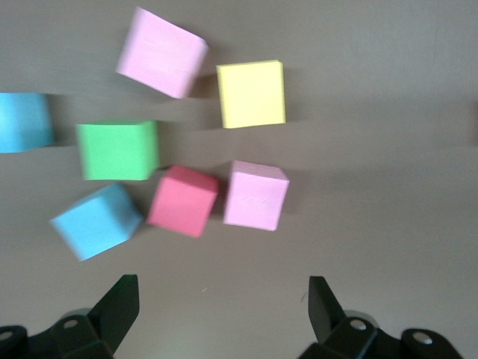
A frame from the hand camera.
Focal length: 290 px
(1) Listing the pink block at 163,55 and the pink matte foam cube at 258,186 by position from left to right, someone accidentally reversed the order. Which ended up last, the pink block at 163,55 or the pink matte foam cube at 258,186?
[A] the pink block
[B] the pink matte foam cube
Solution: A
(2) Does the pink block at 163,55 appear somewhere other than left of the photo's centre?
[A] no
[B] yes
Solution: A
(3) If you numbered the green block at 118,149 and the pink matte foam cube at 258,186 from right to left, which would get number 1: the green block at 118,149 or the pink matte foam cube at 258,186?
[A] the pink matte foam cube
[B] the green block
Solution: A
(4) After a quarter turn clockwise of the image, which of the yellow cube at 251,86 or the pink matte foam cube at 258,186 lies closer to the right edge?
[A] the pink matte foam cube
[B] the yellow cube
Solution: B
